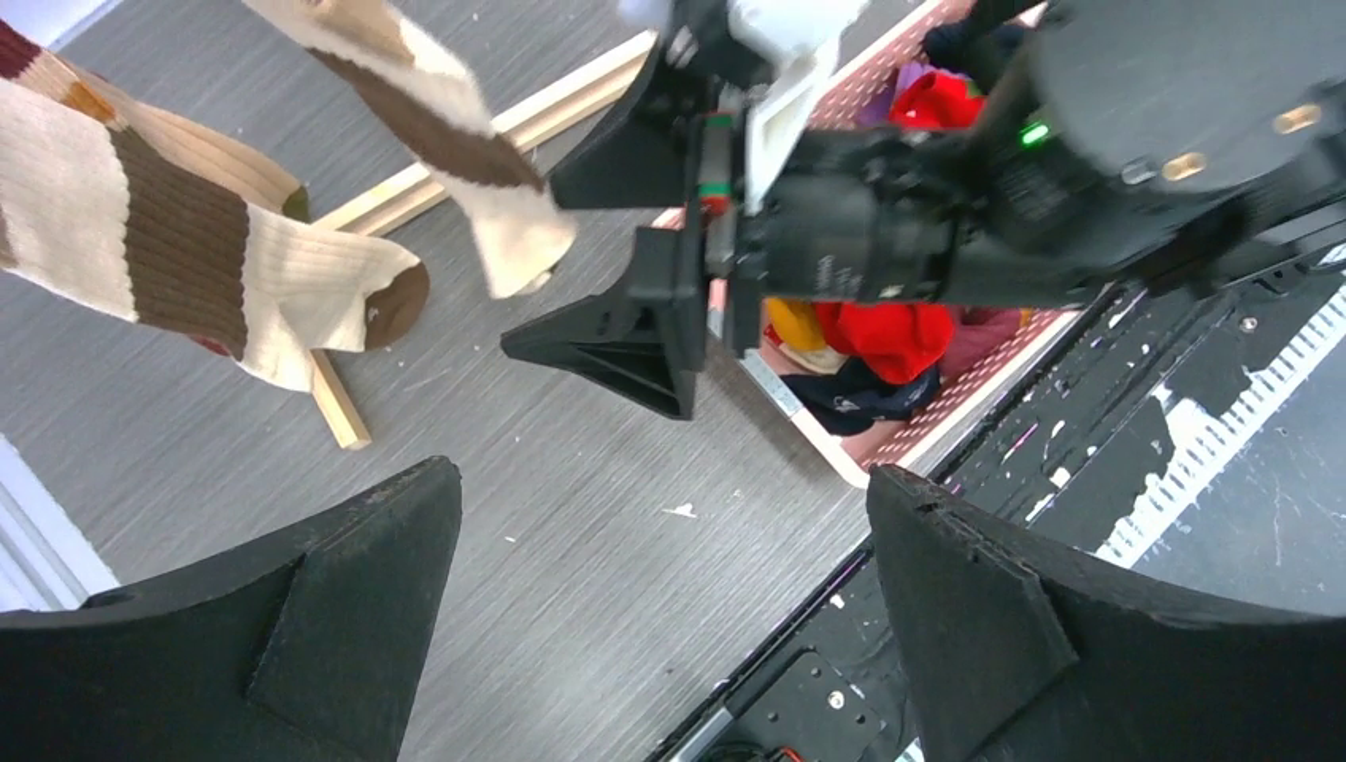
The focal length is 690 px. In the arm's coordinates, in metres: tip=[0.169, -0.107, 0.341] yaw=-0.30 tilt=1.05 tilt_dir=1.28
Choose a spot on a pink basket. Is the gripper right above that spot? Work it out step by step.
Pink basket: at (908, 445)
Where the gripper would land: (677, 495)
Gap right in the image ≈ 0.138 m
Gap up in the image ≈ 0.028 m
Image right, in the arm's axes = (cos(yaw), sin(yaw)) = (cos(-0.30), sin(-0.30)) = (0.955, -0.296)
Image up, in the arm's axes = (-sin(yaw), cos(yaw)) = (0.296, 0.955)
Move = gap right × image right + gap up × image up = 0.138 × (0.955, -0.296) + 0.028 × (0.296, 0.955) = (0.140, -0.014) m
New position = tip + move = (0.169, -0.107) + (0.140, -0.014) = (0.309, -0.121) m
Distance to move = √(0.140² + (-0.014)²) = 0.141 m
Lined up (within 0.02 m)? 0.141 ≥ 0.02, so no
